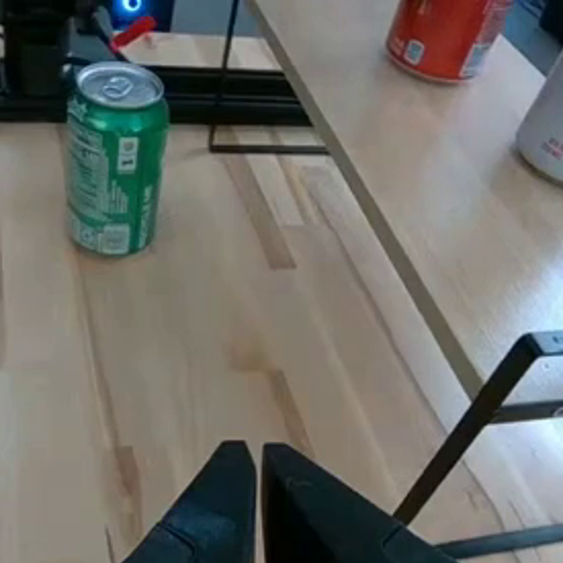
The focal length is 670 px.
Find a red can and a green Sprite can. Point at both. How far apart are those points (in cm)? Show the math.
Red can: pixel (445, 31), depth: about 41.3 cm
Green Sprite can: pixel (117, 101), depth: about 40.3 cm
Difference in the image plane: about 20.9 cm
Depth difference = 41.3 - 40.3 = 1.0 cm
Straight-line distance = sqrt(difference in the image plane^2 + depth difference^2) = sqrt(20.9^2 + 1.0^2) = 20.9 cm
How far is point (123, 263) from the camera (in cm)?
49.1
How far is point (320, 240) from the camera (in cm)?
54.6
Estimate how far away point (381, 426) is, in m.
0.428
